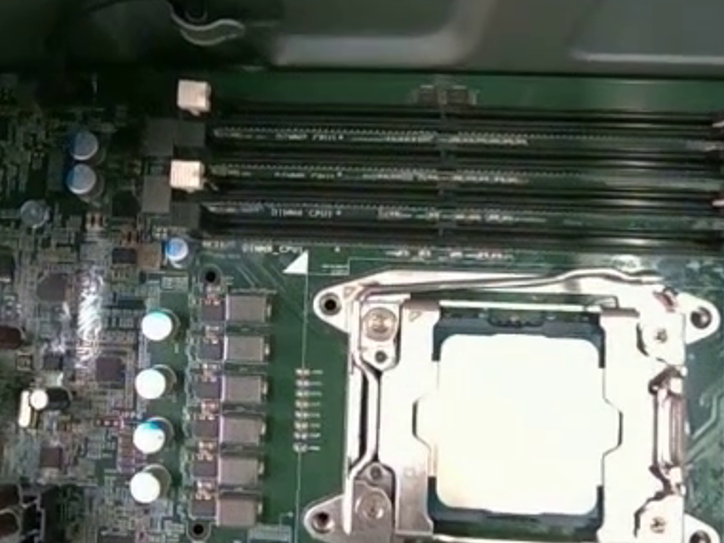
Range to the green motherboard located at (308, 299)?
19.8 centimetres.
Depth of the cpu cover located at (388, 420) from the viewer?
19.0 centimetres.
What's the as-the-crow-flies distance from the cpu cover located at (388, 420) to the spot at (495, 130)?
8.0 centimetres.
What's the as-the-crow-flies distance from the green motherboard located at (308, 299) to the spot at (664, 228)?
9.3 centimetres.
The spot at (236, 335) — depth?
19.3 centimetres.
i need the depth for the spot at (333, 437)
19.5 centimetres.
